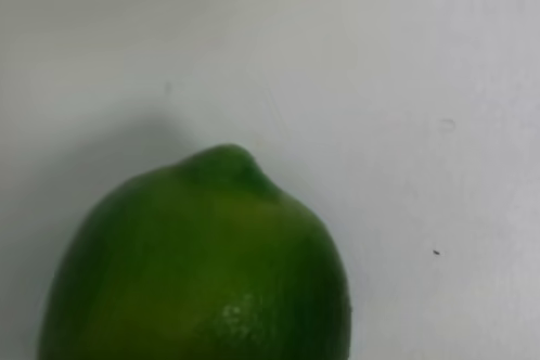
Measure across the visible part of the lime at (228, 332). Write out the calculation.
Physical span ≈ 6.5 cm
Edges: (41, 332), (349, 332)
Span in the image = 349 - 41 = 308 px
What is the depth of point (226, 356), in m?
0.118
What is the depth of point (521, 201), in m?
0.164
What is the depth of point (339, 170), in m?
0.167
